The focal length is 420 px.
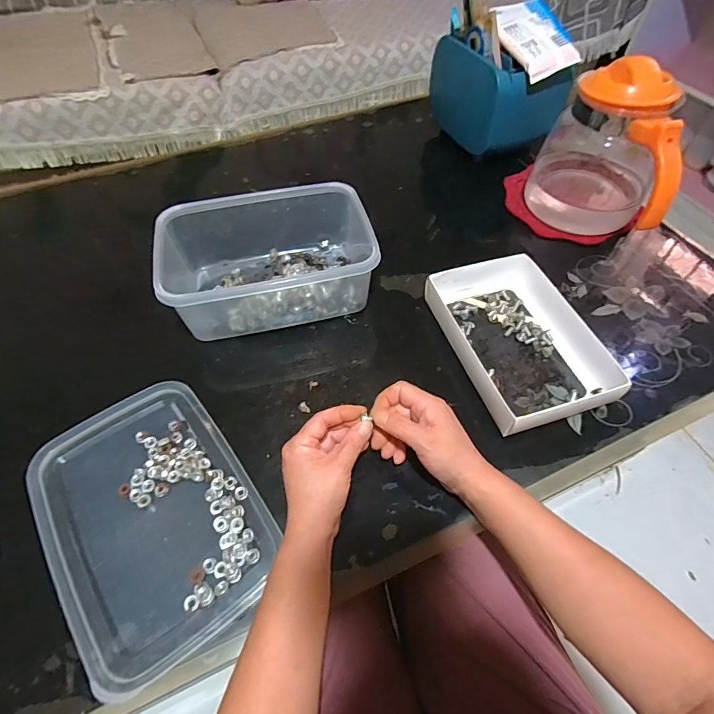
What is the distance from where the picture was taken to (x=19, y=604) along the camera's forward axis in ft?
1.13

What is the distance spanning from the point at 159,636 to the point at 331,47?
1.28 m

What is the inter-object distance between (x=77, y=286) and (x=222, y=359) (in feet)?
6.39

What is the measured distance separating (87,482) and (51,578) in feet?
0.27

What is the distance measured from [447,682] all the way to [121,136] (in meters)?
1.26

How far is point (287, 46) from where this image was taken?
110.9 centimetres

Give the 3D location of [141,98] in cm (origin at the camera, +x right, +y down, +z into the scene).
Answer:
(-51.3, -61.5, 100.8)

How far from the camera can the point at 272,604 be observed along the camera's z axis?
0.31 metres

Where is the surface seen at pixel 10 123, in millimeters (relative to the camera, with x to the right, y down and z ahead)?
(-780, -526, 953)

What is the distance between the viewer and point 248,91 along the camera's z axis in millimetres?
1087

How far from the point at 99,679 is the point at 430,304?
46.5 centimetres

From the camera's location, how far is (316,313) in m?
0.51

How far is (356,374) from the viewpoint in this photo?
18.86 inches

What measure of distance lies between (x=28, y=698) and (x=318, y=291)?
434 mm

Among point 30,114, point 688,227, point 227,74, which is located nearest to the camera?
point 30,114

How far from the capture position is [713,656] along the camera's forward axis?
0.957 feet

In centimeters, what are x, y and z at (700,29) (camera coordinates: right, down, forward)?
(101.7, -96.9, 125.5)

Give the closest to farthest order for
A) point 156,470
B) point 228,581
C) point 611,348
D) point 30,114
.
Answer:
point 228,581 → point 156,470 → point 611,348 → point 30,114

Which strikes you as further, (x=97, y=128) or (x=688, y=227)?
(x=688, y=227)

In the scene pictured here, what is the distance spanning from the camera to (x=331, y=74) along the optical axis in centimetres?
113.6

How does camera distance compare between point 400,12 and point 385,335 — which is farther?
point 400,12

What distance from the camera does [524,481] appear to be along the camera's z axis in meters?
0.41

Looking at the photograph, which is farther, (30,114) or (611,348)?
(30,114)
